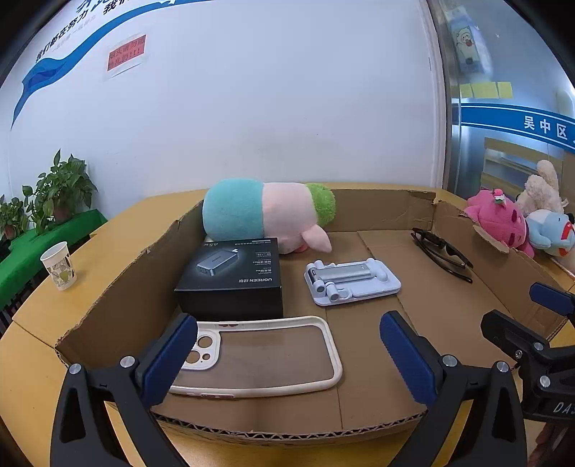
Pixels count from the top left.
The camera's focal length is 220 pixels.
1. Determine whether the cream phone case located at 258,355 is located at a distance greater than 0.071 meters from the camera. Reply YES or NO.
YES
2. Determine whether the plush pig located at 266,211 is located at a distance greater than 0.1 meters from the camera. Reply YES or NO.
YES
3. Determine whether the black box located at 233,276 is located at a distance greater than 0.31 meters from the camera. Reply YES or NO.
NO
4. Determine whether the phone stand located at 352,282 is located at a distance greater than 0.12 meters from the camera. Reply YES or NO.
YES
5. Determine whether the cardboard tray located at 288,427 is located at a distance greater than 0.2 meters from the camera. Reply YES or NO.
NO
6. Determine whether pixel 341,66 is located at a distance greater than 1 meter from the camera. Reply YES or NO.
NO
